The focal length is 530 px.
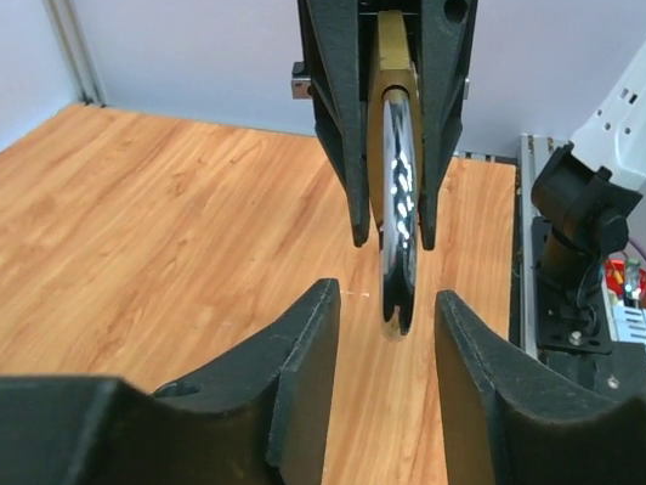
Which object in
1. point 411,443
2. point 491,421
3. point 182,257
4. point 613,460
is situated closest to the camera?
point 613,460

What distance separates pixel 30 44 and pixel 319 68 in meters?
0.791

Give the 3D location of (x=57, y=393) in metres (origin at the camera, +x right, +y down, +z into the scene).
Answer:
(-0.017, 0.010, 0.037)

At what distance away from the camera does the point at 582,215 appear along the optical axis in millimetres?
433

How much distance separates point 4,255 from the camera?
61.6 cm

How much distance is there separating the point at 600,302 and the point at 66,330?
1.724ft

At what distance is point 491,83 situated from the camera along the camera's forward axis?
74.0 centimetres

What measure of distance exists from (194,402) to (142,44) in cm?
90.4

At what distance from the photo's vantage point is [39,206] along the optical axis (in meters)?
0.682

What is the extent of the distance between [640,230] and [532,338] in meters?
0.245

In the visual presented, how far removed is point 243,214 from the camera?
2.147 feet

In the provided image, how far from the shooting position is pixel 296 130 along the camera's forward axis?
35.16 inches

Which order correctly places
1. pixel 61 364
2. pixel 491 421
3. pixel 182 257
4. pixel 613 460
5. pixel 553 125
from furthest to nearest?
pixel 553 125 → pixel 182 257 → pixel 61 364 → pixel 491 421 → pixel 613 460

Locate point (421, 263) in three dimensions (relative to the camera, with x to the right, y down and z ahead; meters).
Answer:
(0.111, 0.023, 0.575)

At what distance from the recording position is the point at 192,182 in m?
0.707

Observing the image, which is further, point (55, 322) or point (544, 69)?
point (544, 69)

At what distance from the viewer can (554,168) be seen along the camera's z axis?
46.2cm

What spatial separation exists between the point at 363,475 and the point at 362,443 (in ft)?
0.088

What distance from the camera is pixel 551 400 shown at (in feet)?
0.222

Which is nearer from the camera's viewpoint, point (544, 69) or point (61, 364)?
point (61, 364)

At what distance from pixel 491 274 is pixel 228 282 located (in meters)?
0.281

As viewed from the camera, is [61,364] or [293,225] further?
[293,225]

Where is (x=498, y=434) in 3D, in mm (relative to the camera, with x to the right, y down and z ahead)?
(19, 21, 56)
